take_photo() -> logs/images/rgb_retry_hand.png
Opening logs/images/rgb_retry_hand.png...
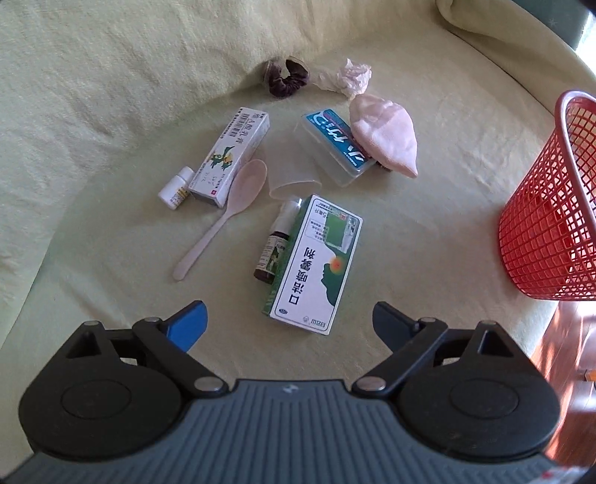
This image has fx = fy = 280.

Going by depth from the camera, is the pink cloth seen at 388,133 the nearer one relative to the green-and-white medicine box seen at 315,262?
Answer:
nope
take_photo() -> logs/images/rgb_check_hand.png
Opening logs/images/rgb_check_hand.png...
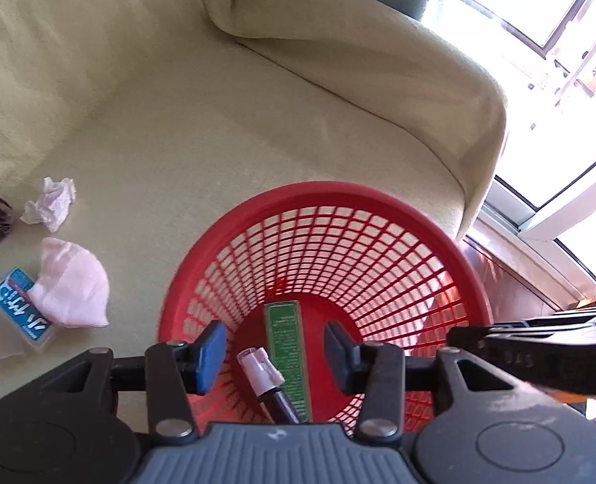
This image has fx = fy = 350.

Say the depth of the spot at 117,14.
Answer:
I'd say 36.5 cm.
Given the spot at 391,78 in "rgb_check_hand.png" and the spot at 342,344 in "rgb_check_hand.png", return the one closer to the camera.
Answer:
It looks like the spot at 342,344 in "rgb_check_hand.png" is nearer.
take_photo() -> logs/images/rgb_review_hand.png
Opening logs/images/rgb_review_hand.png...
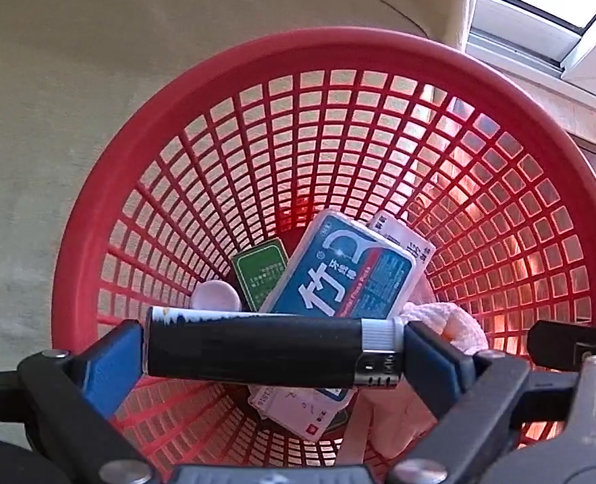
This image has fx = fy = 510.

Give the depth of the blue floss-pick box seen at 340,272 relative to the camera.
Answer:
Depth: 22.7 cm.
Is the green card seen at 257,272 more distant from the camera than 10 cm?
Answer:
yep
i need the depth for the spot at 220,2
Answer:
Roughly 41.1 cm from the viewpoint.
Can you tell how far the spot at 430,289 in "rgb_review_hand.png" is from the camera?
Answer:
I'd estimate 28.4 cm.
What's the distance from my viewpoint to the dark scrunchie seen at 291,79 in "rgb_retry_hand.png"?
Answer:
Its depth is about 34.3 cm.
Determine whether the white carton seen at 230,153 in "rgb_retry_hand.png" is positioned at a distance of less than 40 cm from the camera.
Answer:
yep
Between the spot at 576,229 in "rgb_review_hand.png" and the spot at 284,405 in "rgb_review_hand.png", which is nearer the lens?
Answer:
It looks like the spot at 576,229 in "rgb_review_hand.png" is nearer.
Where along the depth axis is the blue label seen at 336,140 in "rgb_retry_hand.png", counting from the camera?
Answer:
Somewhere near 27.1 cm.
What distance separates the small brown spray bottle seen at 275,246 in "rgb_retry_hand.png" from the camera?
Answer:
It's roughly 26.1 cm from the lens.
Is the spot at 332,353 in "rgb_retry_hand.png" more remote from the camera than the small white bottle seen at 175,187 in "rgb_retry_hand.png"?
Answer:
nope
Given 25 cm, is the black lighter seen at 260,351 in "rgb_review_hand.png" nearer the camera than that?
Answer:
yep
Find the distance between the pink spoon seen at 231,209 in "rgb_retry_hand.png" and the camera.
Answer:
That's 30.0 cm.
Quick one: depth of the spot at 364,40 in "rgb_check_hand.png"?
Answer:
That's 46.1 cm.
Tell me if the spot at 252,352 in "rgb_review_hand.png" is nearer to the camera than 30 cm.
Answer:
yep
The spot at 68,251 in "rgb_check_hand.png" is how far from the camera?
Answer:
Roughly 29.8 cm.
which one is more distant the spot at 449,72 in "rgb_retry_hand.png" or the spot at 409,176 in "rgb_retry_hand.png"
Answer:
The spot at 449,72 in "rgb_retry_hand.png".
